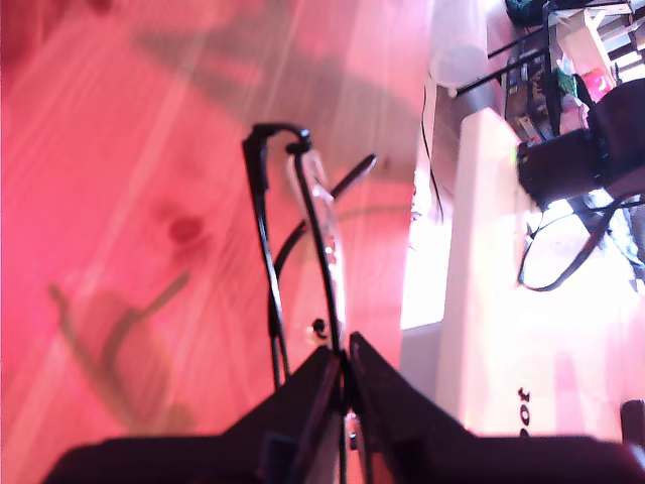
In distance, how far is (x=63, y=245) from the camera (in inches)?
5.47

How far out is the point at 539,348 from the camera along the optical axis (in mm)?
396

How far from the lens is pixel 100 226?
14.8cm

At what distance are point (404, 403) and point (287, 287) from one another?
0.121 metres

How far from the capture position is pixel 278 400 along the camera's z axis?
0.092 metres

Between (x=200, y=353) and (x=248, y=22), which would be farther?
(x=248, y=22)

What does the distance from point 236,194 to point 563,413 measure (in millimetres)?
371

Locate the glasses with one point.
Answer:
[325, 248]

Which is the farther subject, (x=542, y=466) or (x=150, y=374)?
(x=150, y=374)

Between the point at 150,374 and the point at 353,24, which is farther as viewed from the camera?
the point at 353,24

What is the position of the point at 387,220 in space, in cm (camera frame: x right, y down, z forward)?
(3.5, -1.6, 27.3)

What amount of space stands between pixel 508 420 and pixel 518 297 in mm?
104

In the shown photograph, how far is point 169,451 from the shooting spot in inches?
2.22

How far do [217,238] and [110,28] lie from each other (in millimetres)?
83

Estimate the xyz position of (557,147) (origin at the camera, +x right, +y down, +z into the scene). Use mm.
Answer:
(213, -93, 428)

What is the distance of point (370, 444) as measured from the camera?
3.74 inches

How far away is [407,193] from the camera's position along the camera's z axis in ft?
0.971

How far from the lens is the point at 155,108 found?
0.171 m
